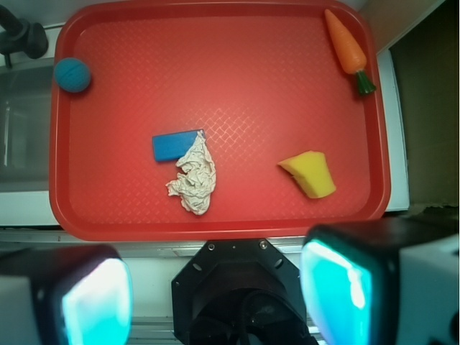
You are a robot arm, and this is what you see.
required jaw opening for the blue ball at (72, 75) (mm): 40
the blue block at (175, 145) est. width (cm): 3.0
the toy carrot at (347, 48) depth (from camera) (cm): 27.9
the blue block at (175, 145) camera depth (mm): 272
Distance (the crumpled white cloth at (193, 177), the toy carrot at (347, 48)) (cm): 24.5
